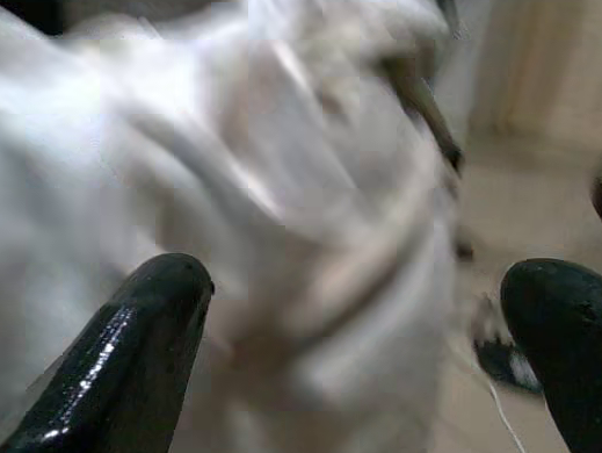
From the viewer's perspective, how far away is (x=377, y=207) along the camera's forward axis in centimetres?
21.9

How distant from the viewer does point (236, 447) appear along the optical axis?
0.21 m

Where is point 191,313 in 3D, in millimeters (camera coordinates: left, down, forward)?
(21, 17, 91)

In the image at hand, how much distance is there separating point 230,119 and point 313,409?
0.15 m

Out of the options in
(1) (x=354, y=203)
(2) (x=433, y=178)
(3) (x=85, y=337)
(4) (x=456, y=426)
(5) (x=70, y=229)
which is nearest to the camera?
(3) (x=85, y=337)

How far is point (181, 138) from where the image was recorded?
0.397ft

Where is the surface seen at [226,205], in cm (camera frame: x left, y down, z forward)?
(2.0, -0.6, 13.1)

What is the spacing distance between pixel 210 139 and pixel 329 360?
131 millimetres

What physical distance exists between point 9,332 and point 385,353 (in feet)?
0.56

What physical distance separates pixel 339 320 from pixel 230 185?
0.11 m

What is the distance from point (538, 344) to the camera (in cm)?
8.6

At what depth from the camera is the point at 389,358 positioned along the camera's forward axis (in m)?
0.24

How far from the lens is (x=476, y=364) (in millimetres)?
1002

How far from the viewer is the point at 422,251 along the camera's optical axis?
25.3 centimetres

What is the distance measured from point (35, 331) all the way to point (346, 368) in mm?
139

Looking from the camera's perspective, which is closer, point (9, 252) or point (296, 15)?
point (9, 252)

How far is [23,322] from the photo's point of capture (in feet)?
0.43

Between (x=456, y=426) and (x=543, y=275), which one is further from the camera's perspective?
(x=456, y=426)

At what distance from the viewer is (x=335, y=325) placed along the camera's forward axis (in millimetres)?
216

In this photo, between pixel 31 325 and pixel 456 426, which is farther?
pixel 456 426

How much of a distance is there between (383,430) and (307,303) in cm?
12.0

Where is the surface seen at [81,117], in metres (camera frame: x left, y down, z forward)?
(0.052, -0.026, 0.115)

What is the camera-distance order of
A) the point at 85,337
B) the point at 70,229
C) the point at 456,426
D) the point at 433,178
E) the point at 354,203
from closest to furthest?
the point at 85,337 → the point at 70,229 → the point at 354,203 → the point at 433,178 → the point at 456,426
